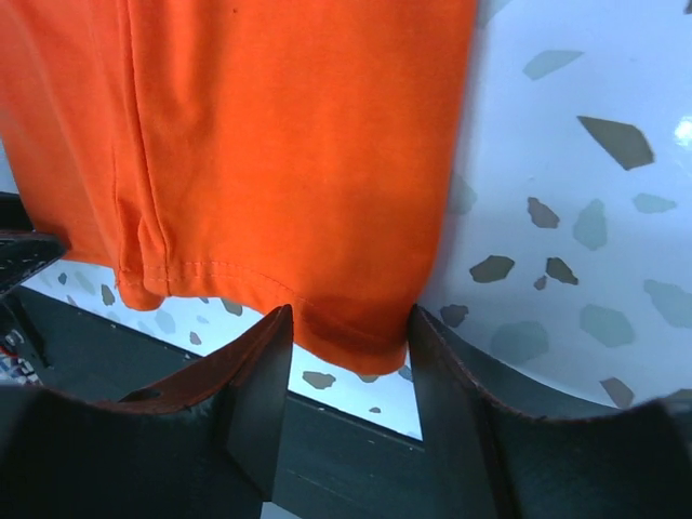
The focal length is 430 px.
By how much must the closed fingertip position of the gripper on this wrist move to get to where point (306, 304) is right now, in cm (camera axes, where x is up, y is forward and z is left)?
(0.4, 0.7, 1.6)

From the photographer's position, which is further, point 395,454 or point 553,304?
point 395,454

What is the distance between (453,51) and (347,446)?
179 mm

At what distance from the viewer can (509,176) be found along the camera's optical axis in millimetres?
112

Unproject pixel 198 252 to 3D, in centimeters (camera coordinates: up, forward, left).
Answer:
(0.6, 17.0, 6.3)

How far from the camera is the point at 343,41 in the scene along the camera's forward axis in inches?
4.34

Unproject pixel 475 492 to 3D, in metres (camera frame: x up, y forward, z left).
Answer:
(-0.038, 0.071, -0.020)

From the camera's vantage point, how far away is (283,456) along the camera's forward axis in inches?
9.59

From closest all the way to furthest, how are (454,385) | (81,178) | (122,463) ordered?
(122,463) < (454,385) < (81,178)

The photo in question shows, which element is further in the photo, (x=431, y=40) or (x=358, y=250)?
(x=358, y=250)

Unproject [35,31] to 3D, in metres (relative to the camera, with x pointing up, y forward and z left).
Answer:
(0.090, 0.162, 0.123)

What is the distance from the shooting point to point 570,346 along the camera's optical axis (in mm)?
128

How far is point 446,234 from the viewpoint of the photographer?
0.424 feet

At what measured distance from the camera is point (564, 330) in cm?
12.6

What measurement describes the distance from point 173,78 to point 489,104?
9.9 cm

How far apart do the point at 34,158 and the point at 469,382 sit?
0.735 feet

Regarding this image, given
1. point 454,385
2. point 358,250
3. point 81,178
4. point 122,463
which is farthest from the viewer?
point 81,178

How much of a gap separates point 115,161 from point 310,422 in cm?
14.8

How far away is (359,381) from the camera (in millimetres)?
184

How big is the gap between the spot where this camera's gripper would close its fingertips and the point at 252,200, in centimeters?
5.4

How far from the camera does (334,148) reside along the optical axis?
126mm

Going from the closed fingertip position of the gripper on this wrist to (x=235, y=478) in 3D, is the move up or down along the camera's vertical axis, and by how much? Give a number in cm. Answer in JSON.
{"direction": "down", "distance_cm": 2.1}

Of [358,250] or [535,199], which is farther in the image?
[358,250]

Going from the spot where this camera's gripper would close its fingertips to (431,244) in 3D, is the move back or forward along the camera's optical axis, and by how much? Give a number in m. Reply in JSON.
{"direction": "back", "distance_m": 0.020}

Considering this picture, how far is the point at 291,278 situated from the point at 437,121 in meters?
0.08

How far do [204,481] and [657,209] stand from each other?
11.1 centimetres

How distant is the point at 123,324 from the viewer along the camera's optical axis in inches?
10.64
